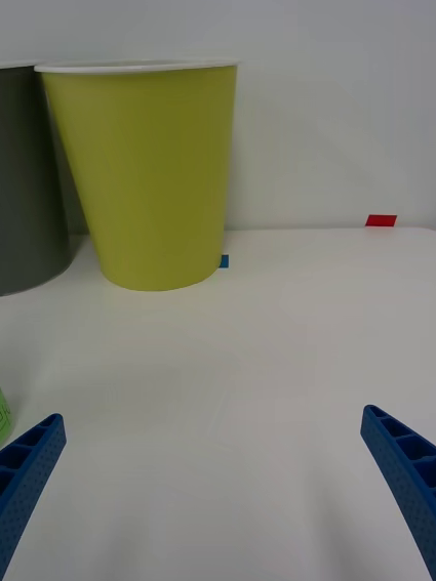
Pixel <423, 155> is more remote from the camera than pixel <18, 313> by 14 cm.
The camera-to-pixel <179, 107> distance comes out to 36 cm.
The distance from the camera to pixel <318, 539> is 23 cm.
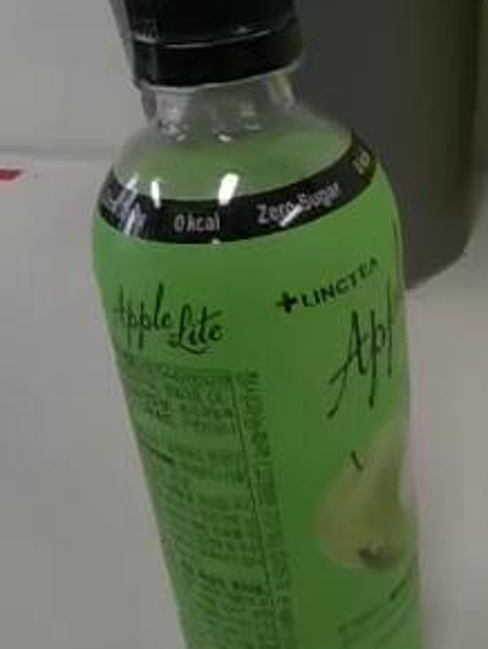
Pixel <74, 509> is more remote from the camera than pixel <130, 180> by 18 cm.
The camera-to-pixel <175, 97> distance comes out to 15 cm.
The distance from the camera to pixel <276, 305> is 15 cm.
